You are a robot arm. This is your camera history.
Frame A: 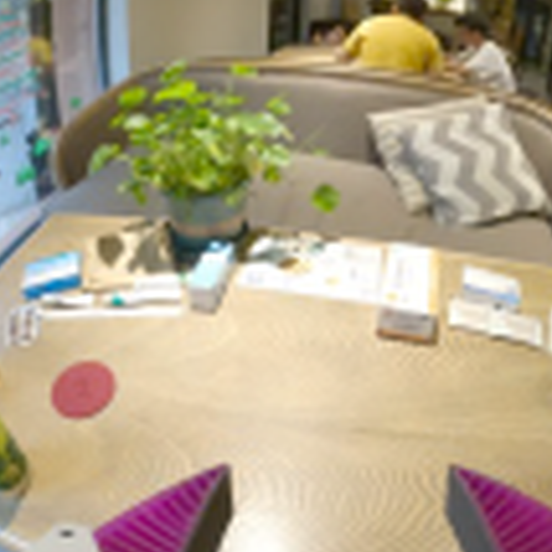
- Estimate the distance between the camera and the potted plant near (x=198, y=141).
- around 61.0 centimetres
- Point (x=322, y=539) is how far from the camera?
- around 36.5 centimetres
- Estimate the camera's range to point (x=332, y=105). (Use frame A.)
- around 154.4 centimetres
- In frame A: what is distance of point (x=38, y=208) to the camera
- around 158.4 centimetres
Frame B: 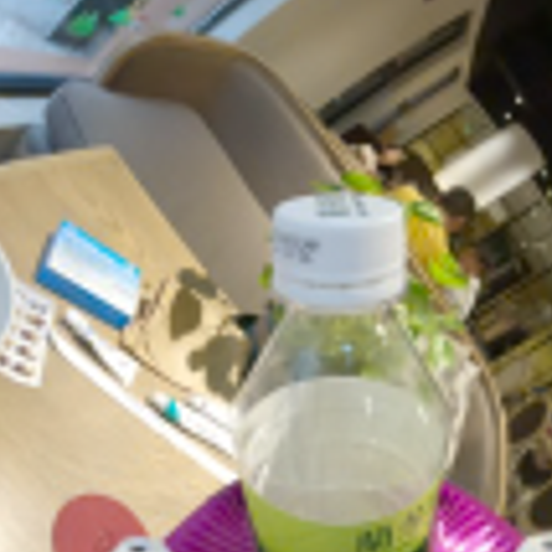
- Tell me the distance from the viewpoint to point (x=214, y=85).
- around 142.0 centimetres
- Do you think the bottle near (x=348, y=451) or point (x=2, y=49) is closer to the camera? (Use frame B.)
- the bottle near (x=348, y=451)
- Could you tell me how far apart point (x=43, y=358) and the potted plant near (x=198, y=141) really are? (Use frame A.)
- around 36.7 centimetres
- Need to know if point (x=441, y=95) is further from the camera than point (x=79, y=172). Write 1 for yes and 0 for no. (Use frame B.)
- 1
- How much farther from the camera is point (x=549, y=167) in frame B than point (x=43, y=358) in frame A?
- 418.5 centimetres
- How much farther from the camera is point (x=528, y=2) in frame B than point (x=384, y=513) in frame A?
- 251.1 centimetres
